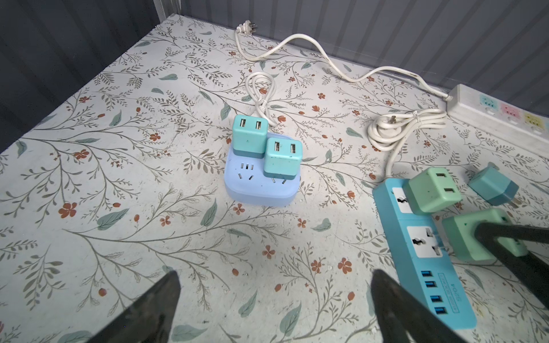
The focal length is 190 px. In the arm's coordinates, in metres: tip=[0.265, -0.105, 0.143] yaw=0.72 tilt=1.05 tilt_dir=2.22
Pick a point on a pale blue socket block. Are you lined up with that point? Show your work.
Pale blue socket block: pixel (264, 191)
Where the gripper would land if lowered straight down: (256, 296)
Error right in the picture ≈ 0.002 m
Error up in the picture ≈ 0.101 m
Picture right, in the arm's axes = (cos(yaw), sin(yaw)) = (cos(0.72), sin(0.72)) = (0.752, 0.659)
Picture up, in the arm's axes = (-sin(yaw), cos(yaw)) = (-0.659, 0.752)
Move = error right · picture right + error up · picture up = 0.002 · (0.752, 0.659) + 0.101 · (-0.659, 0.752) = (-0.065, 0.077) m
Goal = tip + move = (0.265, -0.105) + (-0.065, 0.077) = (0.200, -0.028) m
Distance to move = √((-0.065)² + 0.077²) = 0.101 m
Lined up (within 0.02 m)? 0.101 ≥ 0.02, so no
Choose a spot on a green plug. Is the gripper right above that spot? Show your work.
Green plug: pixel (431, 192)
Where the gripper would land if lowered straight down: (256, 296)
Error right in the picture ≈ 0.190 m
Error up in the picture ≈ 0.091 m
Picture right, in the arm's axes = (cos(yaw), sin(yaw)) = (cos(0.72), sin(0.72)) = (0.752, 0.659)
Picture up, in the arm's axes = (-sin(yaw), cos(yaw)) = (-0.659, 0.752)
Move = error right · picture right + error up · picture up = 0.190 · (0.752, 0.659) + 0.091 · (-0.659, 0.752) = (0.083, 0.194) m
Goal = tip + move = (0.265, -0.105) + (0.083, 0.194) = (0.348, 0.089) m
Distance to move = √(0.083² + 0.194²) = 0.211 m
Lined up (within 0.02 m)? 0.211 ≥ 0.02, so no
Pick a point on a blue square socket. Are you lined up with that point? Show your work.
Blue square socket: pixel (284, 150)
Where the gripper would land if lowered straight down: (256, 296)
Error right in the picture ≈ 0.020 m
Error up in the picture ≈ 0.125 m
Picture right, in the arm's axes = (cos(yaw), sin(yaw)) = (cos(0.72), sin(0.72)) = (0.752, 0.659)
Picture up, in the arm's axes = (-sin(yaw), cos(yaw)) = (-0.659, 0.752)
Move = error right · picture right + error up · picture up = 0.020 · (0.752, 0.659) + 0.125 · (-0.659, 0.752) = (-0.067, 0.107) m
Goal = tip + move = (0.265, -0.105) + (-0.067, 0.107) = (0.198, 0.002) m
Distance to move = √((-0.067)² + 0.107²) = 0.126 m
Lined up (within 0.02 m)? 0.126 ≥ 0.02, so no
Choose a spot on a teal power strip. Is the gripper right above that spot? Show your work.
Teal power strip: pixel (427, 275)
Where the gripper would land if lowered straight down: (256, 296)
Error right in the picture ≈ 0.183 m
Error up in the picture ≈ 0.015 m
Picture right, in the arm's axes = (cos(yaw), sin(yaw)) = (cos(0.72), sin(0.72)) = (0.752, 0.659)
Picture up, in the arm's axes = (-sin(yaw), cos(yaw)) = (-0.659, 0.752)
Move = error right · picture right + error up · picture up = 0.183 · (0.752, 0.659) + 0.015 · (-0.659, 0.752) = (0.128, 0.132) m
Goal = tip + move = (0.265, -0.105) + (0.128, 0.132) = (0.393, 0.027) m
Distance to move = √(0.128² + 0.132²) = 0.184 m
Lined up (within 0.02 m)? 0.184 ≥ 0.02, so no
